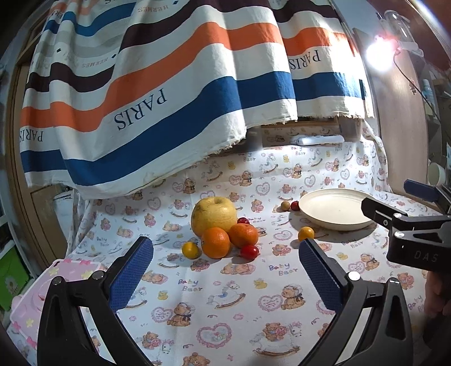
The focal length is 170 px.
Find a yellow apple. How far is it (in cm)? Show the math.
Position in the image: (212, 211)
Edge pixels: (190, 219), (236, 211)
Size in the image = sqrt((236 - 190)^2 + (219 - 211)^2) = 47 px
Real size: about 8.4 cm
Distance from the camera = focal length * real size / size in the image = 170 * 8.4 / 47 = 30.4 cm
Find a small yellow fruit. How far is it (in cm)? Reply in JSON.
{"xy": [190, 249], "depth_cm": 26.3}
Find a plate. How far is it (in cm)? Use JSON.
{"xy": [334, 209], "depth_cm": 33.2}
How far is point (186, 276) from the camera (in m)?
0.229
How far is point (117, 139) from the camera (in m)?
0.300
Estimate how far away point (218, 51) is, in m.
0.237
